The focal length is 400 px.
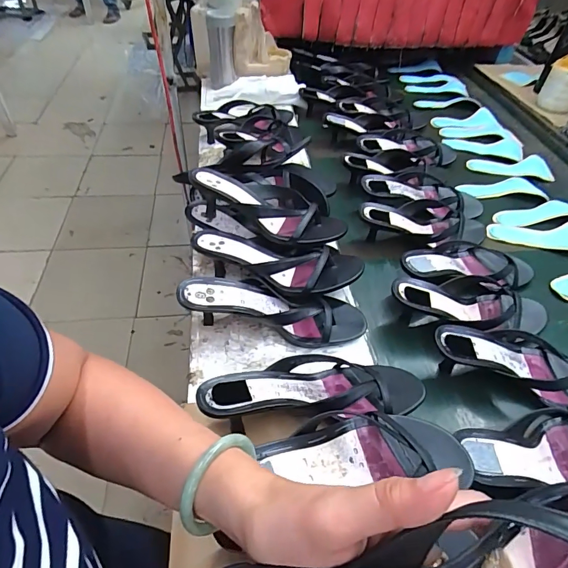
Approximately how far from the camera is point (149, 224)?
187.2 centimetres

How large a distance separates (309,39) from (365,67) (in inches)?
7.56

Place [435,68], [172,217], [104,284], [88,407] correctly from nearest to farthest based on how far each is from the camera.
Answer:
[88,407] < [435,68] < [104,284] < [172,217]

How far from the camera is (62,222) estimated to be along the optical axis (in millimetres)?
1866

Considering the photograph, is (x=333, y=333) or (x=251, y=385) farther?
(x=333, y=333)

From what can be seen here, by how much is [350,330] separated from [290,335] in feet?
0.26

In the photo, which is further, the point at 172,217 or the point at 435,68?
the point at 172,217

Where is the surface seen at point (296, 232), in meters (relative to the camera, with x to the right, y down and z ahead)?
(0.019, -0.075, 0.580)

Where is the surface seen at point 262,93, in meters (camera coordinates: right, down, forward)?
(-0.054, -0.471, 0.991)

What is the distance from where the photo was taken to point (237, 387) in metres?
0.42

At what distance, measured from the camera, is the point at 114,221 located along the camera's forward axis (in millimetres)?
1854

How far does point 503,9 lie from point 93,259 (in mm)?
1694

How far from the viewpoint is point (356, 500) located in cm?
17.4

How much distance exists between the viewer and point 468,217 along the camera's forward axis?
0.75 metres

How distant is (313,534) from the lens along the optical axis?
17.3 centimetres

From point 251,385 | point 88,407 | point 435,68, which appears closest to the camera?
point 88,407

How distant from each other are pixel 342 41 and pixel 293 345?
109.8 cm

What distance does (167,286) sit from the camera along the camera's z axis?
5.178ft

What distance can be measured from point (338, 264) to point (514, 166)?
62.2cm

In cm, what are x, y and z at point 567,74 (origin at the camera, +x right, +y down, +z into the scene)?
(74.5, -55.0, 105.8)

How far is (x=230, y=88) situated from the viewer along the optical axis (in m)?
1.00

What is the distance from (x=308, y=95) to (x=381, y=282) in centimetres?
62.3
